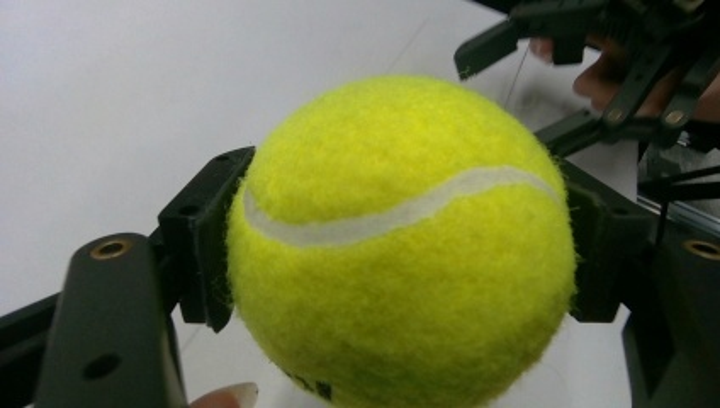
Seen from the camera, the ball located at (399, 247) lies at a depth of 6cm.
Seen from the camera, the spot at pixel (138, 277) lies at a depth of 7cm.
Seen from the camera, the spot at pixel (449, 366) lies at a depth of 6cm.
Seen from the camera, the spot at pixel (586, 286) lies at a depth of 8cm.
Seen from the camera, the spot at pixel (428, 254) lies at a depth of 6cm.
